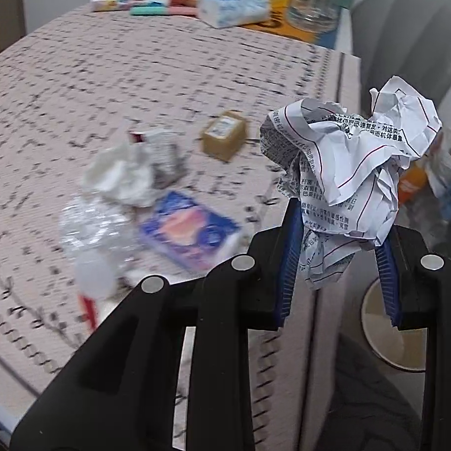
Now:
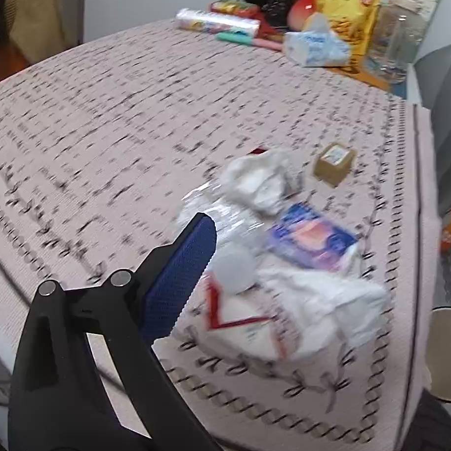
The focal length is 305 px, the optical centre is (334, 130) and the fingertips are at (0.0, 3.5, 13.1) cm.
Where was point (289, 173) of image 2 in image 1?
[159, 158]
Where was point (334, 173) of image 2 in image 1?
[221, 148]
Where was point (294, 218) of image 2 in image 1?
[168, 209]
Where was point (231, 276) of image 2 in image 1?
[91, 284]
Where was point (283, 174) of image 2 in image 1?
[151, 161]
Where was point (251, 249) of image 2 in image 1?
[114, 250]
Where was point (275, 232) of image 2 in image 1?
[144, 228]
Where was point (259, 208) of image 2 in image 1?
[128, 203]
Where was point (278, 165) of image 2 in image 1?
[140, 154]
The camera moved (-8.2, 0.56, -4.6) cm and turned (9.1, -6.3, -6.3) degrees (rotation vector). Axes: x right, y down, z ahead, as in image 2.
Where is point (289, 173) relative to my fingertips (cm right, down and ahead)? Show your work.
Same point in image 1: (159, 158)
Lens distortion: too large to triangulate
Depth ≈ 28.1 cm
Right of the camera ≈ -4.3 cm
Down from the camera ≈ 4.0 cm
From the fingertips = (right, down, depth) − fingertips = (-4.3, 4.0, 28.1) − (0.0, 3.5, 13.1) = (-4.3, 0.5, 15.0) cm
If I closed now, would that point be between the fingertips? no
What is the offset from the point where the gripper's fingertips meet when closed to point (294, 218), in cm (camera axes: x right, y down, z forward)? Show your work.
Same point in image 1: (168, 209)
Lens distortion: too large to triangulate
Depth ≈ 25.7 cm
Right of the camera ≈ -3.6 cm
Down from the camera ≈ 7.7 cm
From the fingertips = (right, down, depth) − fingertips = (-3.6, 7.7, 25.7) − (0.0, 3.5, 13.1) = (-3.6, 4.2, 12.6) cm
If I closed now, would that point be between the fingertips? no
